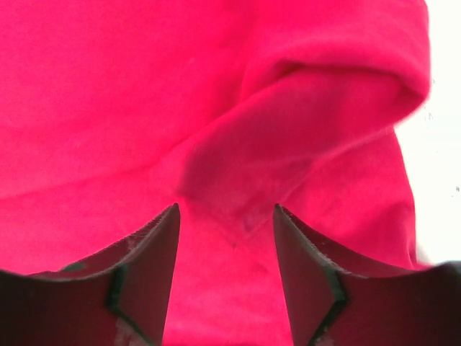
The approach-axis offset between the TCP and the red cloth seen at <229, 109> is 0.042 m.
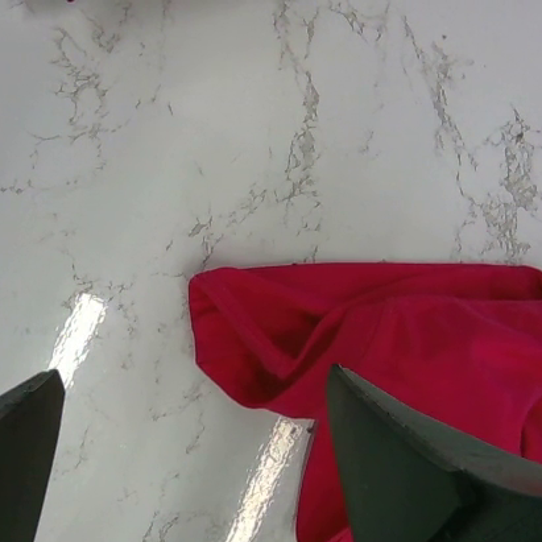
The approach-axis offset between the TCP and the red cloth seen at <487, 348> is 0.097 m.
